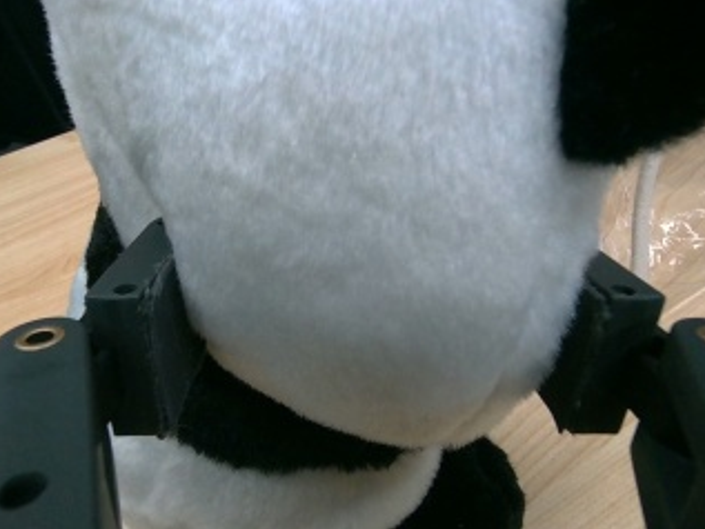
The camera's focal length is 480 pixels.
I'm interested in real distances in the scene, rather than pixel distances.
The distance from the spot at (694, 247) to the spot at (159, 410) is 27 cm.
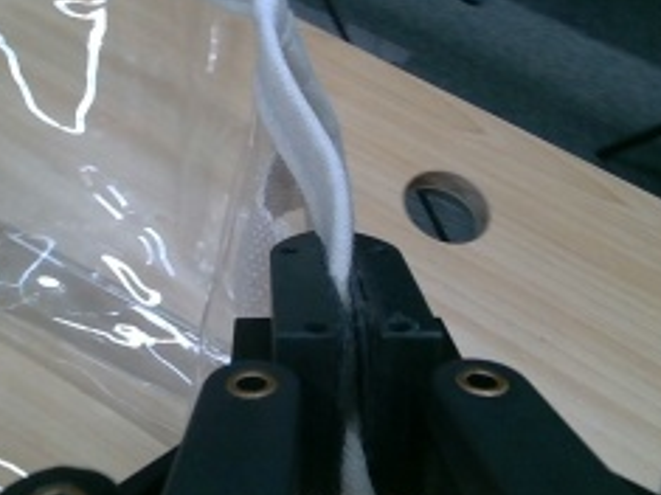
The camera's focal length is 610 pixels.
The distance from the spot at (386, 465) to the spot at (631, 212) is 34 cm.
